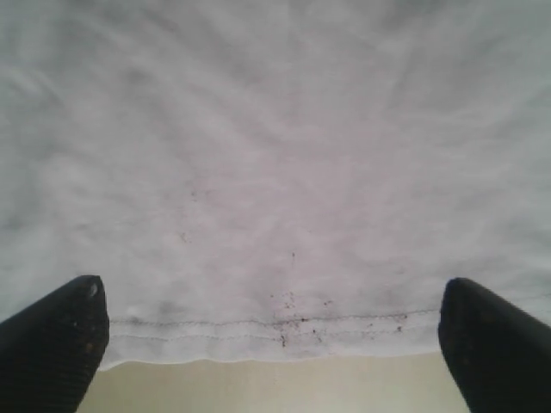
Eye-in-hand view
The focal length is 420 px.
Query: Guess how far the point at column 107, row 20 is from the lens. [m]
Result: 0.16 m
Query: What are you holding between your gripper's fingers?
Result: Nothing
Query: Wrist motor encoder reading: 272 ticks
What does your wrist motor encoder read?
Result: My wrist motor encoder reads 272 ticks.
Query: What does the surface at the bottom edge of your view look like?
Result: A plain beige surface
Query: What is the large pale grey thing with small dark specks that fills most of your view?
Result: A piece of fabric
